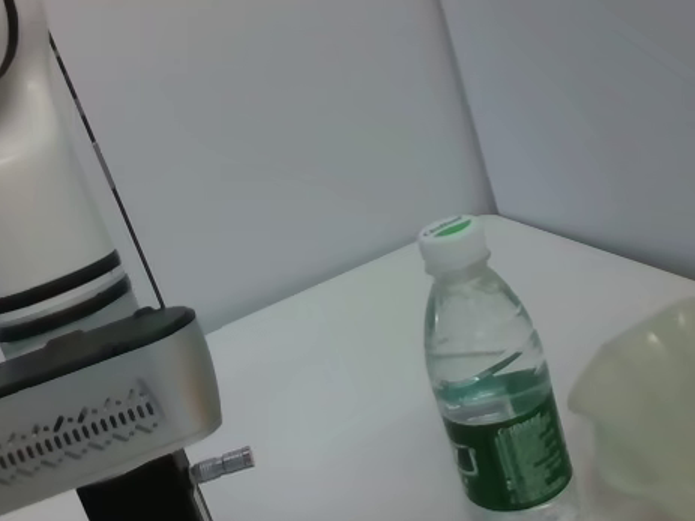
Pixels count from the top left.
distance the surface at (434, 337) to the surface at (386, 57) = 508 mm
the surface at (434, 337) vs the surface at (278, 57) nearer = The surface at (434, 337)
3D distance between the surface at (272, 326) and the surface at (278, 57) = 258 mm
the surface at (197, 69) depth (from camera) = 852 mm
distance the surface at (279, 168) to the surface at (312, 177) = 36 mm
